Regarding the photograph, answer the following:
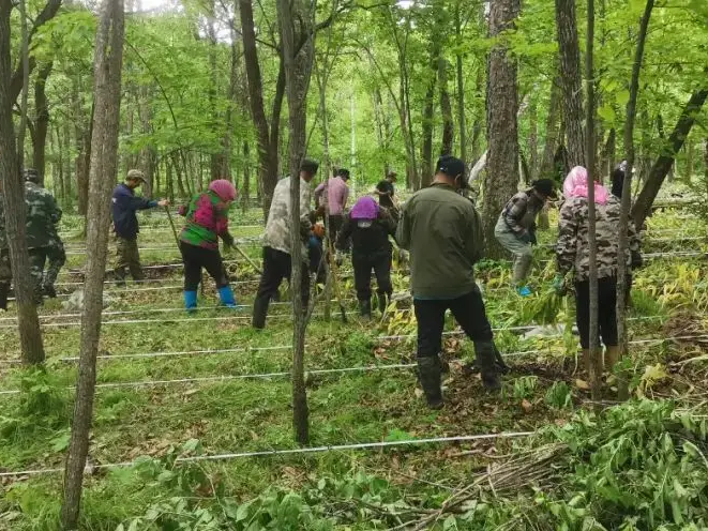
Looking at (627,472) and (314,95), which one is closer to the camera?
(627,472)

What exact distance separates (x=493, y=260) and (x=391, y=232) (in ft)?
7.91

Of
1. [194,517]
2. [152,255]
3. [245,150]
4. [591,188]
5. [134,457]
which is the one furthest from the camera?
[245,150]

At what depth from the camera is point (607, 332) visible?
4668mm

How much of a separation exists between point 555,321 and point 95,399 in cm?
413

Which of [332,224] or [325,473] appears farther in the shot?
[332,224]

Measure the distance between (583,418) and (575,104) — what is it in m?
2.65

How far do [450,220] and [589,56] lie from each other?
5.40 feet

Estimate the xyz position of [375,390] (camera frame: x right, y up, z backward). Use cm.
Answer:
(18, -103, -506)

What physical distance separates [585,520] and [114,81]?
8.78 ft

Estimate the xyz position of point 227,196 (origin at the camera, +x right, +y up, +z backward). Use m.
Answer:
(-1.56, 0.86, -7.67)

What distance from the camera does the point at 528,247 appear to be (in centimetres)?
756

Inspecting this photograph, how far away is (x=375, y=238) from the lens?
7.41 meters

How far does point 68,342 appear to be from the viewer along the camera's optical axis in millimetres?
6837

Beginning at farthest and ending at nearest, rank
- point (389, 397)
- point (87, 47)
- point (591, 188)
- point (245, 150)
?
1. point (245, 150)
2. point (87, 47)
3. point (389, 397)
4. point (591, 188)

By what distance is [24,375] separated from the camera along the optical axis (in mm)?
4819

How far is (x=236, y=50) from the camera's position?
1897cm

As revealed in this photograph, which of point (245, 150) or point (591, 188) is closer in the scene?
point (591, 188)

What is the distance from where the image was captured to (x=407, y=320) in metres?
6.73

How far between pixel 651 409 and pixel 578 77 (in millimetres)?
2710

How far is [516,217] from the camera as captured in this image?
6.92 meters

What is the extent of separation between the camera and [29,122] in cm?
1294

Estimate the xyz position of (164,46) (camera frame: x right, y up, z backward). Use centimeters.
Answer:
(-298, 346, -977)
